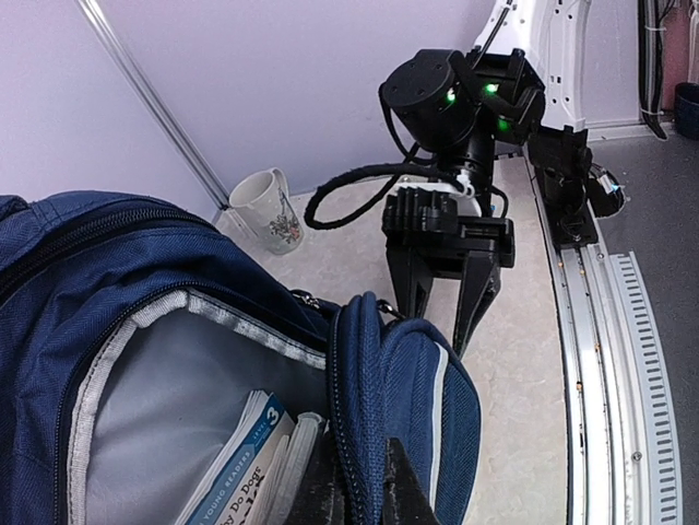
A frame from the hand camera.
**Question:** Guess how far the surface at (198, 174) is from the lens. (in meters) Reply in plain English.
**Answer:** The estimated depth of the surface at (198, 174) from the camera is 0.898 m.

**Question:** Camera-to-surface at (399, 193) range (meters)? Reply in plain English.
**Answer:** The distance from the camera to the surface at (399, 193) is 0.208 m.

**Question:** In this picture, how far from the camera is the surface at (388, 500) (meters)? Reply in plain English.
**Answer:** Relative to the camera, the surface at (388, 500) sits at a depth of 0.064 m.

**Question:** Now find how far the surface at (388, 500) is from the surface at (672, 148). (in meters) Reply in plain English.
**Answer:** The actual distance between the surface at (672, 148) and the surface at (388, 500) is close to 0.791 m.

**Question:** Could you check if the surface at (51, 128) is closer to the camera than 0.3 m? (yes/no)
**Answer:** No

**Question:** In this picture, how far from the camera is the surface at (296, 151) (meters)? Reply in plain English.
**Answer:** The range from the camera to the surface at (296, 151) is 0.833 m.

**Question:** Range to the surface at (348, 60) (meters)? Reply in plain English.
**Answer:** Seen from the camera, the surface at (348, 60) lies at a depth of 0.649 m.

**Question:** How far away from the viewer does the surface at (672, 148) sit (meters)? Reply in plain English.
**Answer:** In this image, the depth of the surface at (672, 148) is roughly 0.521 m.

